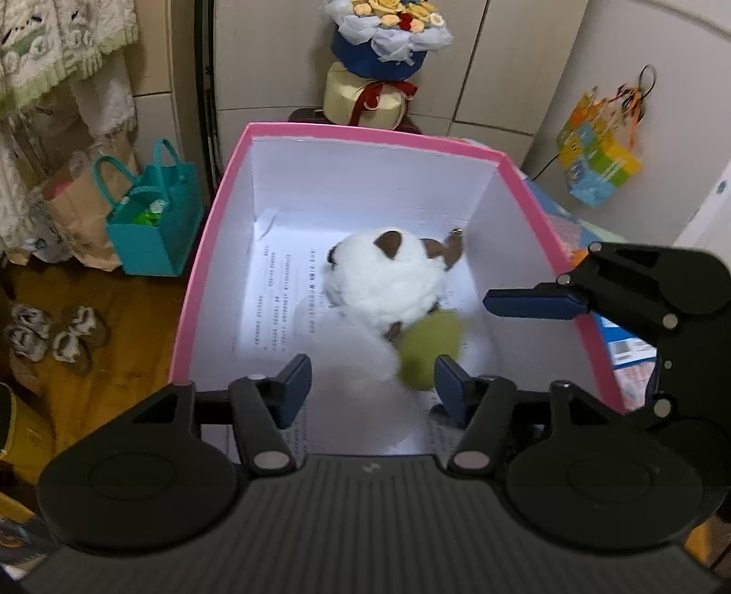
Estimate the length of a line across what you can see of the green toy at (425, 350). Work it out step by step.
True size: about 5.5 cm
Edge pixels: (400, 379), (457, 314)
Apparent size = sqrt((457 - 400)^2 + (379 - 314)^2) = 86 px
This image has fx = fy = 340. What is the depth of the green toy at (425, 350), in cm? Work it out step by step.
Depth = focal length * true size / apparent size = 340 * 5.5 / 86 = 21.7 cm
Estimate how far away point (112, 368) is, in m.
0.788
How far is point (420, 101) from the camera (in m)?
0.889
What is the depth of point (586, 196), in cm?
72.8
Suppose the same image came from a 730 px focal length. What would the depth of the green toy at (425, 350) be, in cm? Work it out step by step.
Depth = focal length * true size / apparent size = 730 * 5.5 / 86 = 46.7 cm
